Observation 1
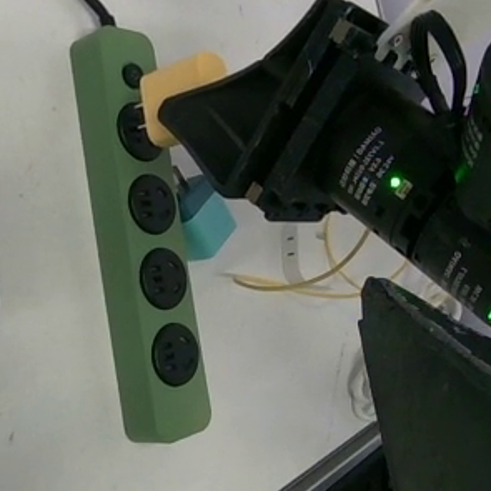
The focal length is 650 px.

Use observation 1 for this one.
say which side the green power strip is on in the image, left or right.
left
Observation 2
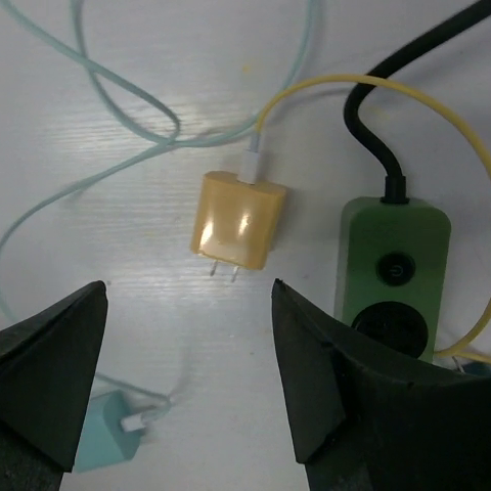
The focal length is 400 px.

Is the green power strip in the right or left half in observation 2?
right
